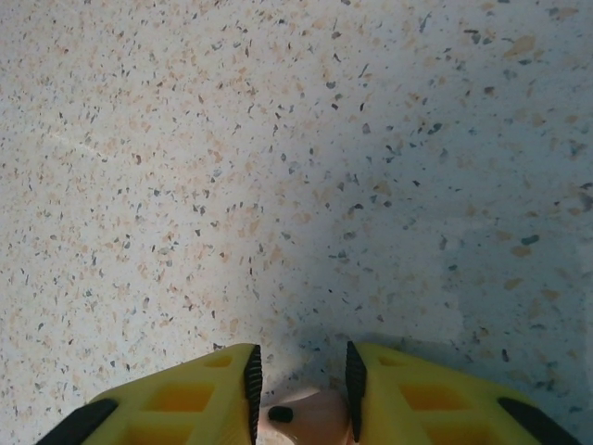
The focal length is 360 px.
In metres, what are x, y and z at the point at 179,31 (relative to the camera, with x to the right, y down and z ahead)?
(-0.047, -0.077, 0.142)

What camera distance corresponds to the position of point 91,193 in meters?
0.16

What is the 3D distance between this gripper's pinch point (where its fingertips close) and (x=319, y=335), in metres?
0.01

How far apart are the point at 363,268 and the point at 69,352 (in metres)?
0.13

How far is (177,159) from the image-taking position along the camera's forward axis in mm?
134

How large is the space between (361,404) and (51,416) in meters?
0.15

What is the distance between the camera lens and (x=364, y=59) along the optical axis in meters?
0.10

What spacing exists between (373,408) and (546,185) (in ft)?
0.20

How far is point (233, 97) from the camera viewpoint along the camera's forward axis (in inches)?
4.92

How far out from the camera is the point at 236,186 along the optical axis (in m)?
0.12

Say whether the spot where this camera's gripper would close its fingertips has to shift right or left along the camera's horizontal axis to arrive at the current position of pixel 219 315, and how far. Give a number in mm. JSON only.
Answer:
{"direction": "left", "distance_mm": 27}

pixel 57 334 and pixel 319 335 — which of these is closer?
pixel 319 335

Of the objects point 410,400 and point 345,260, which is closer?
point 410,400

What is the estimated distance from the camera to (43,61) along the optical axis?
0.19 m

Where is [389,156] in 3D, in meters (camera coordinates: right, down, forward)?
(0.025, -0.019, 0.097)

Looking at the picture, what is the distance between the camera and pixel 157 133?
0.462 feet

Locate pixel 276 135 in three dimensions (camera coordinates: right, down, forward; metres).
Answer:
(-0.007, -0.029, 0.115)

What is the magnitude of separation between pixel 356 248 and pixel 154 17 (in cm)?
13.1

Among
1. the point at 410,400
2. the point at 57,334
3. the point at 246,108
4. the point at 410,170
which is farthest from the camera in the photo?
the point at 57,334

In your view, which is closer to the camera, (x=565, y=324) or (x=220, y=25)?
(x=565, y=324)

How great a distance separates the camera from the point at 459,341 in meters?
0.08

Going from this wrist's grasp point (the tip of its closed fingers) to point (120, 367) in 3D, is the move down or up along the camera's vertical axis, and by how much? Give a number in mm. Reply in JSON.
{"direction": "down", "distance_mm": 19}

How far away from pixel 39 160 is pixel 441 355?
199 mm

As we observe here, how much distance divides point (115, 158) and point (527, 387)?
159 mm

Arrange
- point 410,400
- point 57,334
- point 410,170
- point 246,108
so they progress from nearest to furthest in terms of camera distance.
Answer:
point 410,400 → point 410,170 → point 246,108 → point 57,334

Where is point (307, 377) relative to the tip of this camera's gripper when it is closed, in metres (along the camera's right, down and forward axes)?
(0.001, 0.008, 0.008)

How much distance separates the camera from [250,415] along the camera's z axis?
80 millimetres
